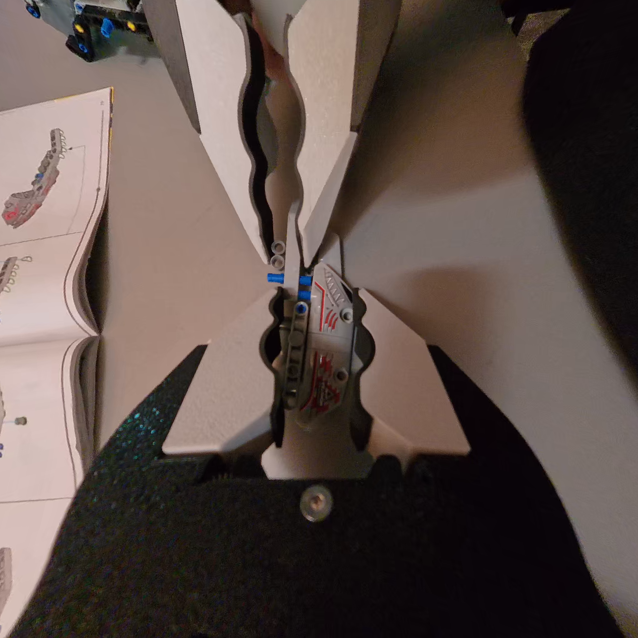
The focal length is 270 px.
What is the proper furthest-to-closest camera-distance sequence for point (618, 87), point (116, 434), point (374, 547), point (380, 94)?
point (380, 94) → point (618, 87) → point (116, 434) → point (374, 547)

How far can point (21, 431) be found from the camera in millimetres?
154

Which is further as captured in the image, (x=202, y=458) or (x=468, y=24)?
(x=468, y=24)

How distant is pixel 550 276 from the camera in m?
0.14

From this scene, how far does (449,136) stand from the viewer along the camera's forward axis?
16.5 centimetres

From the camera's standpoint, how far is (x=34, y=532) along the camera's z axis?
15.0 cm

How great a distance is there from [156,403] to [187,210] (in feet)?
0.49

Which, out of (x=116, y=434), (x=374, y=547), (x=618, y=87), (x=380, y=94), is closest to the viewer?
(x=374, y=547)

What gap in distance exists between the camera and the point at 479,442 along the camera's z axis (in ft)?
0.21

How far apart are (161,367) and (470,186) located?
0.698 feet

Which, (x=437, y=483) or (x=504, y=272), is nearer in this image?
(x=437, y=483)

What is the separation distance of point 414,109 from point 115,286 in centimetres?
22.5

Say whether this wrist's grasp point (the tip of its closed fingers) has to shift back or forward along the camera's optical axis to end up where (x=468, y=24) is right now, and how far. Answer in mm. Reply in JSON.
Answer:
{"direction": "forward", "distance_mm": 24}

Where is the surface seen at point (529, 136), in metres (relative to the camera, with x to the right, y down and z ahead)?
(0.124, -0.108, 0.158)

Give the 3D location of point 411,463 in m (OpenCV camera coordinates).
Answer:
(0.022, 0.034, 0.063)

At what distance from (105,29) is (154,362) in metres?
0.23

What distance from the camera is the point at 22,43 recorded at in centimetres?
22.7

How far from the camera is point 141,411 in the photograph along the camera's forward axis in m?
0.07

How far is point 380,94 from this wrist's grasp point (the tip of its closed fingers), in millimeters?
141

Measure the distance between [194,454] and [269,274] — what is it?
0.10m

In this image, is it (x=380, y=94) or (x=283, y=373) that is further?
(x=380, y=94)

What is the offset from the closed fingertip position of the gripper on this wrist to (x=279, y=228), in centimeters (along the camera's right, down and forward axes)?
(-2.5, -4.3, 1.5)

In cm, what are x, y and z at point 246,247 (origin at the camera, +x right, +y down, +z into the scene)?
(-4.6, -4.5, 16.9)

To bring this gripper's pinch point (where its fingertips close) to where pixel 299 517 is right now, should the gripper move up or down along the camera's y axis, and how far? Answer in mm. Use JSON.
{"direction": "down", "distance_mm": 50}

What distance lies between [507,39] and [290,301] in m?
0.22

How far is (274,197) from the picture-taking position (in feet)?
0.57

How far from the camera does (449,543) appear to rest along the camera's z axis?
45 millimetres
